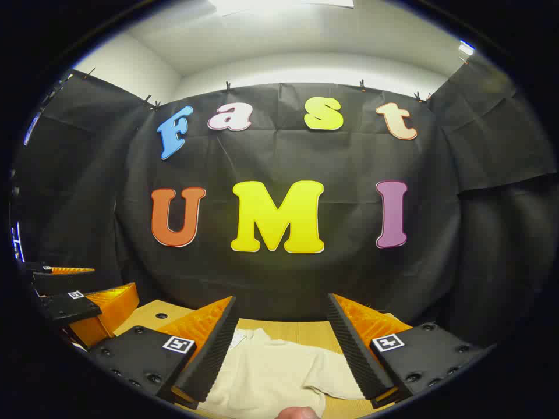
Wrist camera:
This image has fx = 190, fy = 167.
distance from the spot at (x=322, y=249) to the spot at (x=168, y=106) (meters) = 1.26
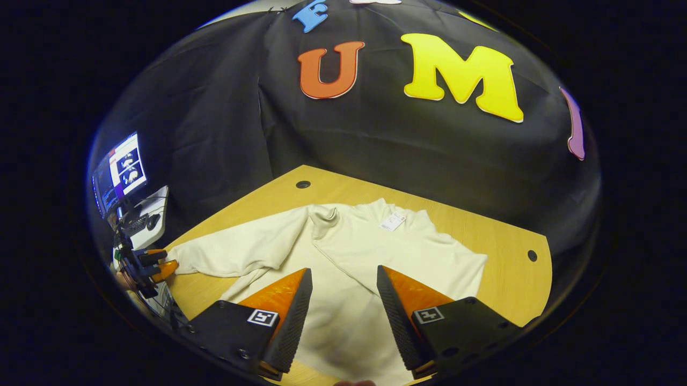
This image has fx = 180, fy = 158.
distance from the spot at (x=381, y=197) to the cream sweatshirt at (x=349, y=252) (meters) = 0.27
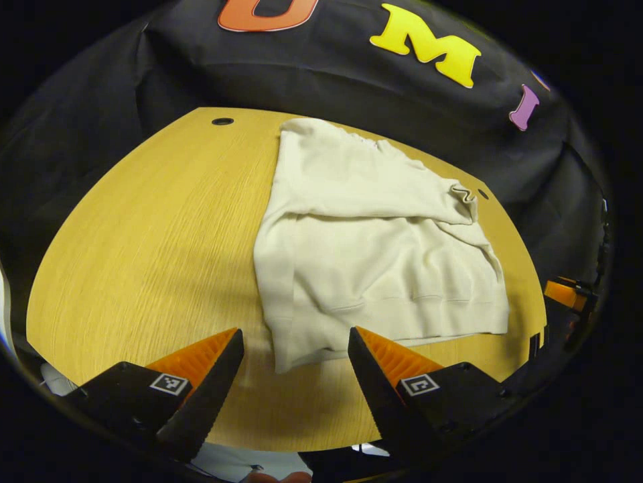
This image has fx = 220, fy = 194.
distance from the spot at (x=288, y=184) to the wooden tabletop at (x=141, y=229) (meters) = 0.20
